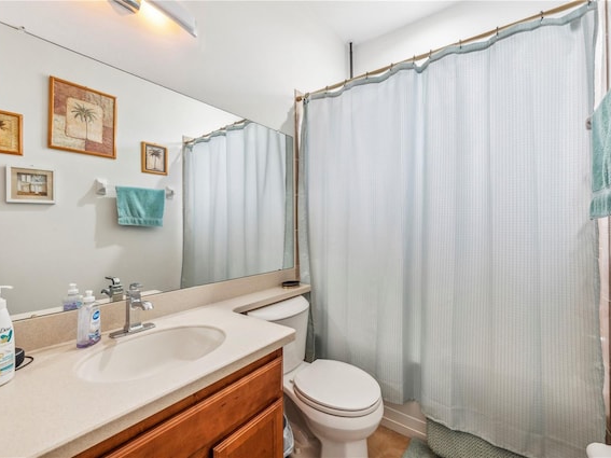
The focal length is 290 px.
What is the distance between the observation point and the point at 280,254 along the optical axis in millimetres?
1860

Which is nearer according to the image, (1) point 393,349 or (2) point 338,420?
(2) point 338,420

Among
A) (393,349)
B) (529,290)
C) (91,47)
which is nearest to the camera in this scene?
(91,47)

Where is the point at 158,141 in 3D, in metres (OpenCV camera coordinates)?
(-0.63, -0.37, 1.23)

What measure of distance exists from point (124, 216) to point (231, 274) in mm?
599

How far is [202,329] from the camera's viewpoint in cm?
111

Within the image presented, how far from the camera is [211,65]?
1.45 metres

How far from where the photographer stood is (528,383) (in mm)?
1278

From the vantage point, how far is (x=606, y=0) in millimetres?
1147

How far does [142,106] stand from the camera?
1177 millimetres

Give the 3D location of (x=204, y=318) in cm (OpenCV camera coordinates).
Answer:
(-42, 37, 119)

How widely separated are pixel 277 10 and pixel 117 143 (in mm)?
1338

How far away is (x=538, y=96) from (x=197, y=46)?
5.12ft

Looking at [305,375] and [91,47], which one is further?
[305,375]

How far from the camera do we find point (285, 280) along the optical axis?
1.88 m

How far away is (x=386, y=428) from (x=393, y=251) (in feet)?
3.42

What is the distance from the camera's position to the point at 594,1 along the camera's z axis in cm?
116

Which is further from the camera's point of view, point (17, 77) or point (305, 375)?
point (305, 375)

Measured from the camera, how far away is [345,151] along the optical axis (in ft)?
5.80

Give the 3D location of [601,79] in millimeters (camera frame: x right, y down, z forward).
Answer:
(1192, -603, 1182)

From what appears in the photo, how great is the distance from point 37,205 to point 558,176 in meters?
1.96

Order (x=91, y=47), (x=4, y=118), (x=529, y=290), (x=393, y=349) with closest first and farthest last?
(x=4, y=118)
(x=91, y=47)
(x=529, y=290)
(x=393, y=349)

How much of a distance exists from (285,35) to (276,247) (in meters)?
1.35
